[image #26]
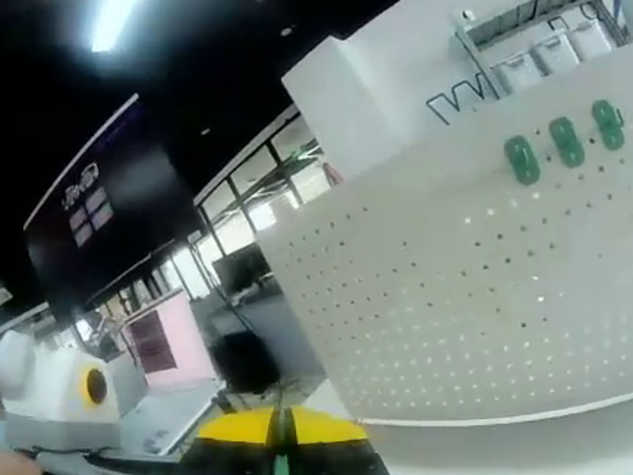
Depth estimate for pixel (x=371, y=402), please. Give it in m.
0.440 m.
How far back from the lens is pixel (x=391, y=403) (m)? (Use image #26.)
0.416 m.
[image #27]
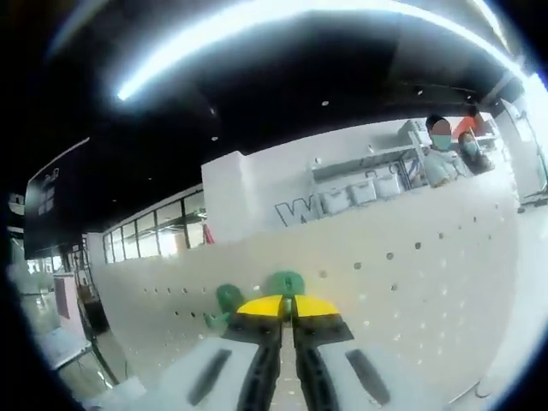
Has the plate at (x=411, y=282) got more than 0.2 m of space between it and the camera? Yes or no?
No.
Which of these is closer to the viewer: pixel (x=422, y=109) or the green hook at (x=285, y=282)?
The green hook at (x=285, y=282).
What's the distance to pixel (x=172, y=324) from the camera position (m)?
0.137 m.
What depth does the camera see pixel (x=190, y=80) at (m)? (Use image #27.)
1.346 m.
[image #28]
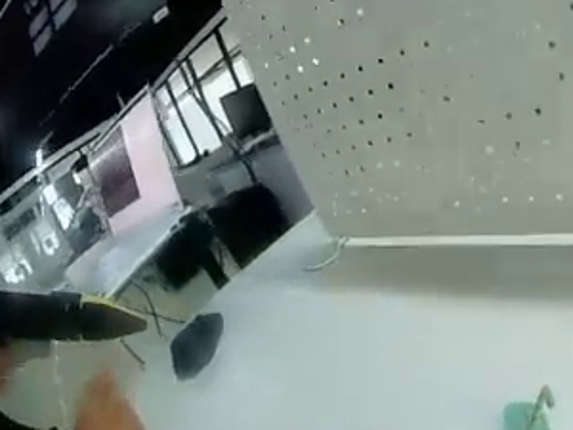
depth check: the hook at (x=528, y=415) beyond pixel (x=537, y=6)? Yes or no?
No.
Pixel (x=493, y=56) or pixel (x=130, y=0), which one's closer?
Pixel (x=493, y=56).
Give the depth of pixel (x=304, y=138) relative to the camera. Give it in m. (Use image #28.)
0.477 m.
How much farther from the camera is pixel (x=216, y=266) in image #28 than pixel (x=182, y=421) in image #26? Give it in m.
0.413 m.
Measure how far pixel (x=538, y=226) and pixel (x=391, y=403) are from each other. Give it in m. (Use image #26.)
0.330 m.
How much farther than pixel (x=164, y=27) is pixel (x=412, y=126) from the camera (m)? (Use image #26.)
0.929 m.
